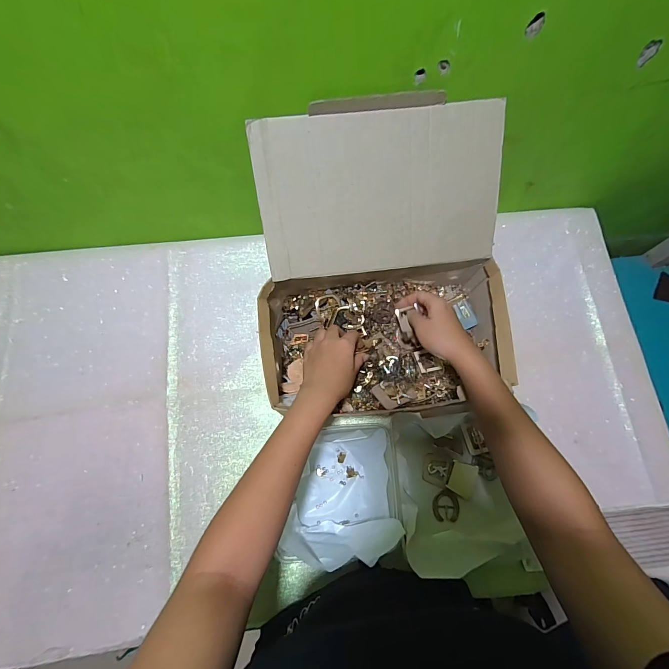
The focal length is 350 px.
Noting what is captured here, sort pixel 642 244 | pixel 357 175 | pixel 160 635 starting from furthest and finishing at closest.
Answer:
pixel 642 244 > pixel 357 175 > pixel 160 635

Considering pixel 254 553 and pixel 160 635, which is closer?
pixel 160 635

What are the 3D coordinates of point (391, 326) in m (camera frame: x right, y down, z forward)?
(0.093, -0.011, 0.546)

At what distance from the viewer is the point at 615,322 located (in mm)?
561

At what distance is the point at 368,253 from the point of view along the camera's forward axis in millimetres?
485

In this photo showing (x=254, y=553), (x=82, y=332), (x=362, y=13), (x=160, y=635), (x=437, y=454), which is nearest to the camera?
(x=160, y=635)

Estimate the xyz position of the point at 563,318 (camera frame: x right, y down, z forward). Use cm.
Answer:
(39.1, -2.6, 57.2)

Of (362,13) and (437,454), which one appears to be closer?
(362,13)

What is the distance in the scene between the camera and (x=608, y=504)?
49.2cm

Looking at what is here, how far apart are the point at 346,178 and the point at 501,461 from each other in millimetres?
385

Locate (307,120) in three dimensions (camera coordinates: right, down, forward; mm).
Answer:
(-31, -251, 421)

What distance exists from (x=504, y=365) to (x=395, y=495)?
0.23 meters

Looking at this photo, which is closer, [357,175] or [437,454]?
[357,175]

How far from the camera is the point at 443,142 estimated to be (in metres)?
0.44

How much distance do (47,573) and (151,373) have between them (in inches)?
11.63

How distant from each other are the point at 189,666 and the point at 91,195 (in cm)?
57.3

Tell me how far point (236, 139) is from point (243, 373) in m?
0.33

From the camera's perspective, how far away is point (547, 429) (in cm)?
54.5

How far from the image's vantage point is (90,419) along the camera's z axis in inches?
21.28

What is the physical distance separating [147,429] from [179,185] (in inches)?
14.41

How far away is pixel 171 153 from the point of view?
1.529 feet

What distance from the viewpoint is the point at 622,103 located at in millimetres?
454

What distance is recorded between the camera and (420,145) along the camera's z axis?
439 mm
